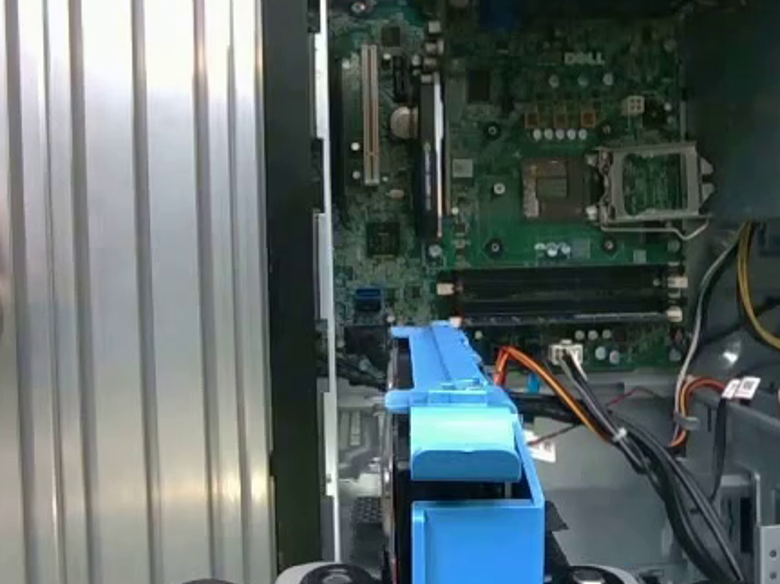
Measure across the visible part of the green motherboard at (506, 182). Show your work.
Physical size ≈ 20.2 cm
Endpoints: (499, 342), (513, 30)
Apparent size = √((513 − 499)² + (342 − 30)²) = 312 px
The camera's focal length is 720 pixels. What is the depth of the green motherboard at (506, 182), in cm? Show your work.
Distance = focal length × physical size ÷ apparent size = 720 × 20.2 ÷ 312 = 46.6 cm
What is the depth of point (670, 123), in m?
0.47
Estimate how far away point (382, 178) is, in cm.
46.1
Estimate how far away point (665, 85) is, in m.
0.47
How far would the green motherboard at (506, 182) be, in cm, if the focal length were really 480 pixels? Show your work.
Distance = focal length × physical size ÷ apparent size = 480 × 20.2 ÷ 312 = 31.1 cm
